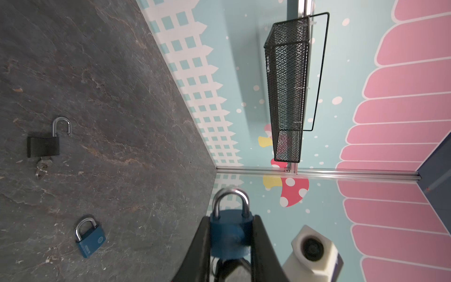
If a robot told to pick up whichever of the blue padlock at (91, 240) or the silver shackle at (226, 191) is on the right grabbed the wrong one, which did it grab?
the blue padlock

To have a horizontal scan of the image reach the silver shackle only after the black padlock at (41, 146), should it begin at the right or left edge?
left

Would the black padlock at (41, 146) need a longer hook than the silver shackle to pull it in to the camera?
yes

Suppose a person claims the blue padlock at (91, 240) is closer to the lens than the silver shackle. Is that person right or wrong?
wrong

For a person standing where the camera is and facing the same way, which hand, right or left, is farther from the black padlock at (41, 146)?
right

